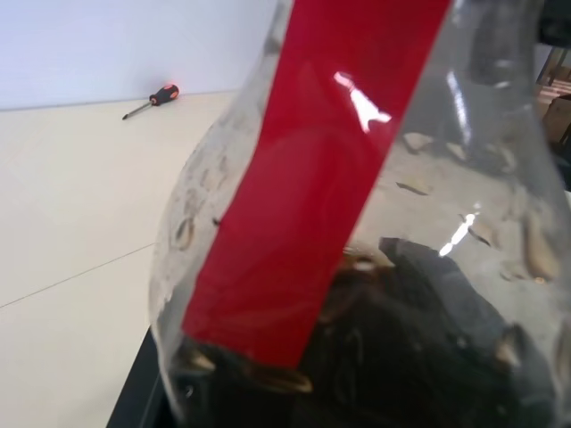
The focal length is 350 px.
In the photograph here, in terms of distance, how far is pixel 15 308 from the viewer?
0.239 meters

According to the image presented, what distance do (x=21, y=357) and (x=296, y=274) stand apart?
0.726ft

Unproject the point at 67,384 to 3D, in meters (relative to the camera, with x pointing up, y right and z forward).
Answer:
(-0.099, -0.127, 0.201)

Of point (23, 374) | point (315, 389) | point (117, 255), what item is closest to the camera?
point (315, 389)

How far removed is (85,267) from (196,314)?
0.250m

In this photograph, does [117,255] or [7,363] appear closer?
[7,363]

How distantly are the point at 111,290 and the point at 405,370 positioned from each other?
0.250 m

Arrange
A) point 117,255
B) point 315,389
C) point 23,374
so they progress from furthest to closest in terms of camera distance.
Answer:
point 117,255 → point 23,374 → point 315,389

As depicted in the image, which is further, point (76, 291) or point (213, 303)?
point (76, 291)

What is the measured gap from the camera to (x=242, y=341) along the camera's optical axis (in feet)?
0.233

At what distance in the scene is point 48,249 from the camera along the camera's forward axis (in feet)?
0.967

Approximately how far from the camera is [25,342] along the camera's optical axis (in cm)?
21.9

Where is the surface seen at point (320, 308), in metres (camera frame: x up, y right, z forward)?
(-0.020, 0.008, 0.076)

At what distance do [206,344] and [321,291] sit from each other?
0.089 feet

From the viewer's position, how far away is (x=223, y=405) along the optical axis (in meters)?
0.070

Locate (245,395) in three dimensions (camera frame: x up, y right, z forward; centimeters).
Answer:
(-3.6, -0.8, 6.9)

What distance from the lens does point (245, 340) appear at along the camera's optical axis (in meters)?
0.071

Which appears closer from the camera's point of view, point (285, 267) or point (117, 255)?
point (285, 267)

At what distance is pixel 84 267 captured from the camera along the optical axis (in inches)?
11.11

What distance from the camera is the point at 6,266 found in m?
0.272

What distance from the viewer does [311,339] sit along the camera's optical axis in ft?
0.231

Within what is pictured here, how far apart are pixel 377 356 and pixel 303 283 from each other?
0.022m
